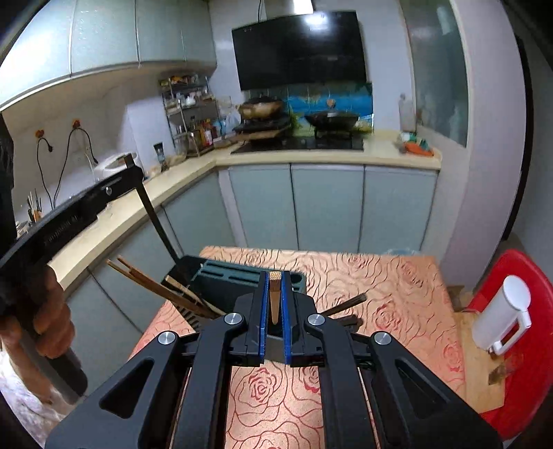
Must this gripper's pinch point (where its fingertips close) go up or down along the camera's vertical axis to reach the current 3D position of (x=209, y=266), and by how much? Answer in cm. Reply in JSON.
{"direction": "down", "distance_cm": 2.4}

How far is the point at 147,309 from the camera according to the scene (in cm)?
75.8

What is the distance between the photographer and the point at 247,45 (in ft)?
3.429

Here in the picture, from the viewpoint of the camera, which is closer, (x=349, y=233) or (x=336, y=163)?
(x=336, y=163)

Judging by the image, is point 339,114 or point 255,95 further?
point 255,95

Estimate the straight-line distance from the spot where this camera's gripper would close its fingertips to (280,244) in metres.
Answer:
1.230

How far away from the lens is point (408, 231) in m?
0.998

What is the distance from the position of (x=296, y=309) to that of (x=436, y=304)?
436 millimetres

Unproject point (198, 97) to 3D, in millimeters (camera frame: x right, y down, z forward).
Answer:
(-543, -915, 1245)

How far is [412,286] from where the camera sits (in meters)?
0.390

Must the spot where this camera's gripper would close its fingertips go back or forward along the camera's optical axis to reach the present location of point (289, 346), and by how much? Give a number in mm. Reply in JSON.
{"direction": "back", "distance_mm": 60}

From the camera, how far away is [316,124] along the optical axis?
1042 millimetres

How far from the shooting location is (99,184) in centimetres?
11.2

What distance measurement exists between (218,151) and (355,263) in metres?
1.151

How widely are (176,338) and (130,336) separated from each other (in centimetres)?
91.2

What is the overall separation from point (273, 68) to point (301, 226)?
1057 mm

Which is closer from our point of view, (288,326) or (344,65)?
(288,326)

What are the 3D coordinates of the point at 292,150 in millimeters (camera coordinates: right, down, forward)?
(92, -391, 1044)

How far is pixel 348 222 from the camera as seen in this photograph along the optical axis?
110.2 cm

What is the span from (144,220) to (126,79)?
90.7cm

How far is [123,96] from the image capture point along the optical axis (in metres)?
0.824

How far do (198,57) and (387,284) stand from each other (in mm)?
1673

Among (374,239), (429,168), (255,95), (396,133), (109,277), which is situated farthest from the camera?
(255,95)

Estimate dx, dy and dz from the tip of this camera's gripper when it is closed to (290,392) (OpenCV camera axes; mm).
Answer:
(24, 230, 134)

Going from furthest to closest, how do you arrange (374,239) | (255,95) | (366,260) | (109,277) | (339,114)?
(255,95)
(374,239)
(339,114)
(109,277)
(366,260)

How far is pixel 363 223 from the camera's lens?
1075 millimetres

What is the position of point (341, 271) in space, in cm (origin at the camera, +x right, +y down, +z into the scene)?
(15.7, 10.5, 47.2)
